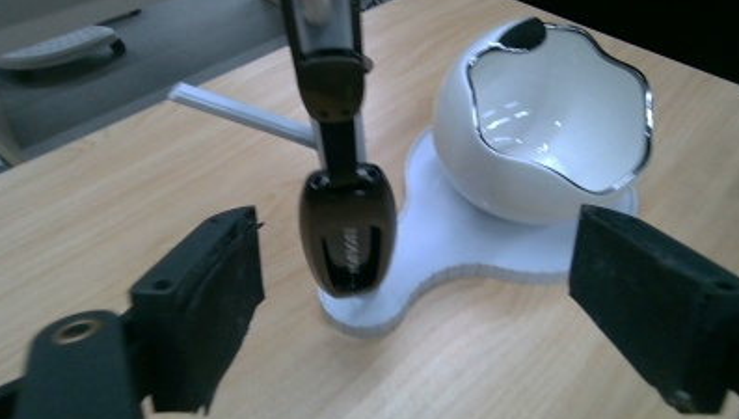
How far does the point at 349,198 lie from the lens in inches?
6.19

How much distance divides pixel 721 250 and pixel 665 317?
0.275 metres

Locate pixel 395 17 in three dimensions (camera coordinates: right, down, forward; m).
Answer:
(0.032, -0.236, 0.494)

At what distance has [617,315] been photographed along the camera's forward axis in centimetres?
8.2

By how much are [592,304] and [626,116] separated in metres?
0.218

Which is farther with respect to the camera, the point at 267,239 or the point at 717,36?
the point at 717,36

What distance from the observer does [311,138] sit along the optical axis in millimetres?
153

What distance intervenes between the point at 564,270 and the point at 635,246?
0.195 meters

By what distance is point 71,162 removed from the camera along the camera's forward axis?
0.357 metres

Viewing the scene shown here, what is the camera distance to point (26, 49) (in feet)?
4.659

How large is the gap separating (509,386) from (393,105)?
10.35 inches

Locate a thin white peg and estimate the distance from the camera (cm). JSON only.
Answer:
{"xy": [242, 116], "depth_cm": 14.3}

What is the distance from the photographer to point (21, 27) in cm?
104.8

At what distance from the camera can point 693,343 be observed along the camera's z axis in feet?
0.212

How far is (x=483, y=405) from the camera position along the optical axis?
8.65 inches

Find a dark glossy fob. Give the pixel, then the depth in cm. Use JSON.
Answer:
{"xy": [347, 228], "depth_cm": 16.7}

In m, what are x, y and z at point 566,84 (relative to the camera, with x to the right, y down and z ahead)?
(0.139, -0.088, 0.281)

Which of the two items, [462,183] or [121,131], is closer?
[462,183]

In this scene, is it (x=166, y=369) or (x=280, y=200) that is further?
(x=280, y=200)
